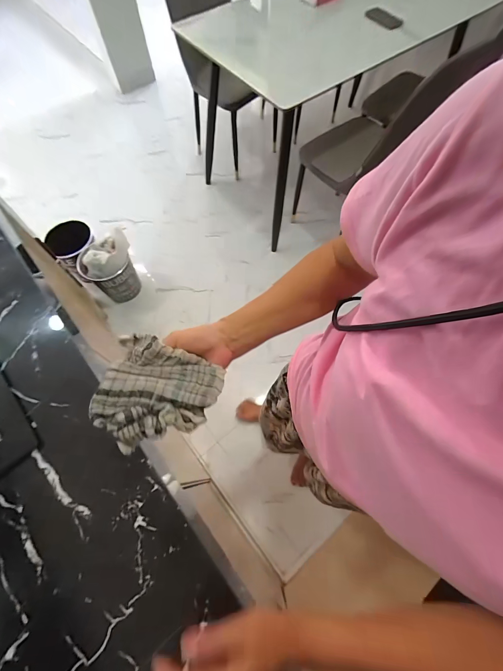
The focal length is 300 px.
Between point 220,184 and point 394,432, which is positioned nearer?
point 394,432

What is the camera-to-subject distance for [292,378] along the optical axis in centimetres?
53.8

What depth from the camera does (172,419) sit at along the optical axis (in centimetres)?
37.7

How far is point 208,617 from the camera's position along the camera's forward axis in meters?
0.371

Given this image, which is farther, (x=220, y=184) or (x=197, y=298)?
(x=220, y=184)

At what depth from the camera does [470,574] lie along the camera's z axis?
207 millimetres

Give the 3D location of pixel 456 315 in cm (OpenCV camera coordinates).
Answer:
(11.4, -1.1, 16.7)

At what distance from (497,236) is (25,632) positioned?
619mm

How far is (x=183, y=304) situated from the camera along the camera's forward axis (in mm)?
1494

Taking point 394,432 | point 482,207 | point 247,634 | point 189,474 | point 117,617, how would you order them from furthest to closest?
1. point 189,474
2. point 117,617
3. point 247,634
4. point 394,432
5. point 482,207

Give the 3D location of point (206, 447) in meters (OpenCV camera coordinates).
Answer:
(-0.182, 0.449, 1.209)

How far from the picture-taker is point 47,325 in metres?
0.539

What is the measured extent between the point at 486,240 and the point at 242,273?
1427mm

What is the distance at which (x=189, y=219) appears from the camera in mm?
1721

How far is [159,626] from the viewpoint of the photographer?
37.3cm

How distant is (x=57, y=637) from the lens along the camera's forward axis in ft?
1.208

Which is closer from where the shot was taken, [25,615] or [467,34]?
[25,615]

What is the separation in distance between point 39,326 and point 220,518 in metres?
0.777

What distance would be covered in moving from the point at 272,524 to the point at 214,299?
39.53 inches

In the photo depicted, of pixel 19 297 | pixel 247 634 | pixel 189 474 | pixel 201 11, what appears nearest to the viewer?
pixel 247 634

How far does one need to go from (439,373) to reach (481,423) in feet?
0.113

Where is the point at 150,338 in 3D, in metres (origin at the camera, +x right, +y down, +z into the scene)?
(-0.131, 0.004, 0.391)

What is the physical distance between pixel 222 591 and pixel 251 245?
149.5cm
